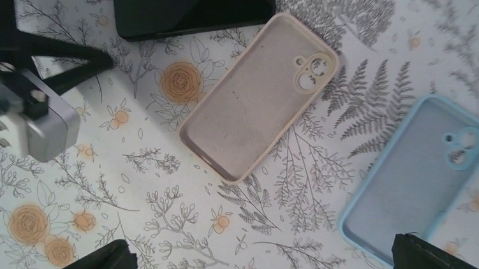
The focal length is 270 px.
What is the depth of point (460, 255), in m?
0.249
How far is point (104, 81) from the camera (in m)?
0.259
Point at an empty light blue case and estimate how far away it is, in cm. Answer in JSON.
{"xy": [416, 178], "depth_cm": 24.8}
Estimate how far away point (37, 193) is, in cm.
26.3
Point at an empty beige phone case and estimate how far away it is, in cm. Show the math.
Location: (259, 95)
Edge pixels: (204, 161), (314, 33)
Apparent span = sqrt((314 - 204)**2 + (161 - 33)**2) = 169 px
True span ~ 15.3 cm
Depth = focal length * true span / apparent span = 270 * 15.3 / 169 = 24.4 cm
